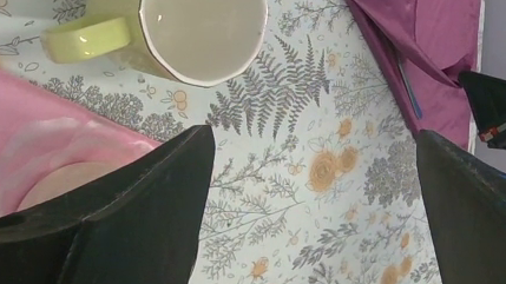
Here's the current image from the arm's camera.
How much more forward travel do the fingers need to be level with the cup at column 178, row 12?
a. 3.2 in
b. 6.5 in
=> b. 6.5 in
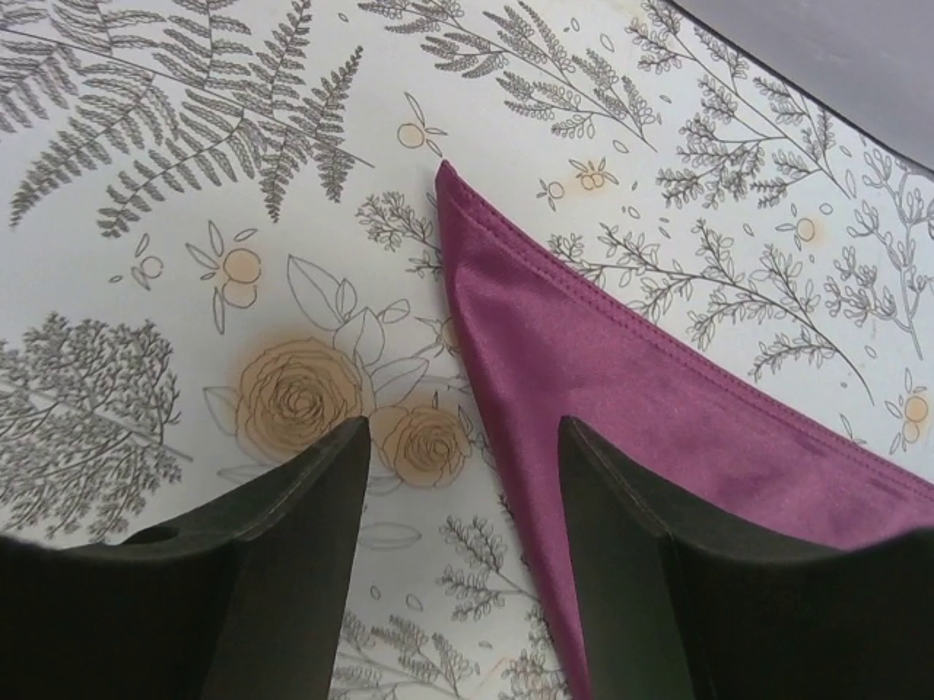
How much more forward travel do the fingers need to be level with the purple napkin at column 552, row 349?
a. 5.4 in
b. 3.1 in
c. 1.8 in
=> c. 1.8 in
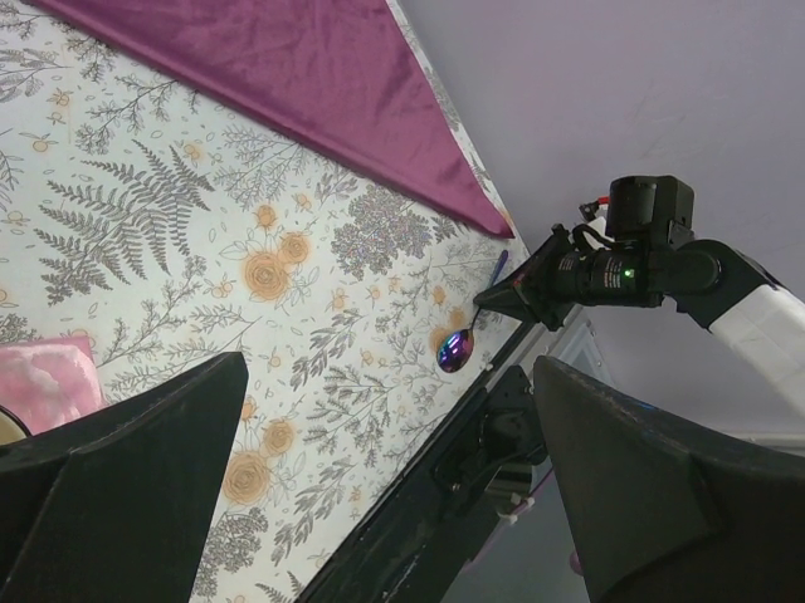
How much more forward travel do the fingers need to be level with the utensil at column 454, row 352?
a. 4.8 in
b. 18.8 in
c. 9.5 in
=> c. 9.5 in
